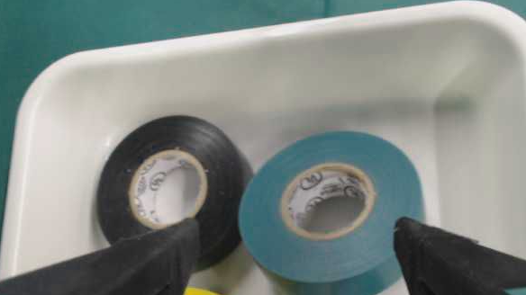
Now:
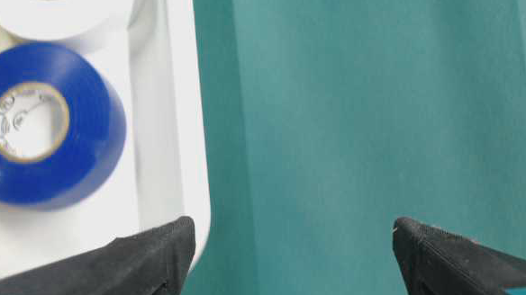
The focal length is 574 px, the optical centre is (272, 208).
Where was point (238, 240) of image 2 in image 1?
out of view
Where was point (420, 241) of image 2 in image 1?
on the gripper
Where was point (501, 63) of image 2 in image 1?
out of view
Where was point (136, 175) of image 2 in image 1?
out of view
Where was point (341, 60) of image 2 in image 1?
out of view
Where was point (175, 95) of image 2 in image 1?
out of view
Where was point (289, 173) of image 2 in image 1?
out of view
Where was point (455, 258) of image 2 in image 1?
on the gripper
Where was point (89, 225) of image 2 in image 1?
out of view
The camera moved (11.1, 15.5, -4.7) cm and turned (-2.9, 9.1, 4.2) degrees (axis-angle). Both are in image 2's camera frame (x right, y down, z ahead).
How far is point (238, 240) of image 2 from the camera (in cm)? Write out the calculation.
Same point in image 1: out of view, so can't triangulate
Depth by eye: about 25.6 cm
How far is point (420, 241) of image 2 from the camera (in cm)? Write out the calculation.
Same point in image 1: it moves with the camera, so can't triangulate
Depth by eye: about 13.9 cm
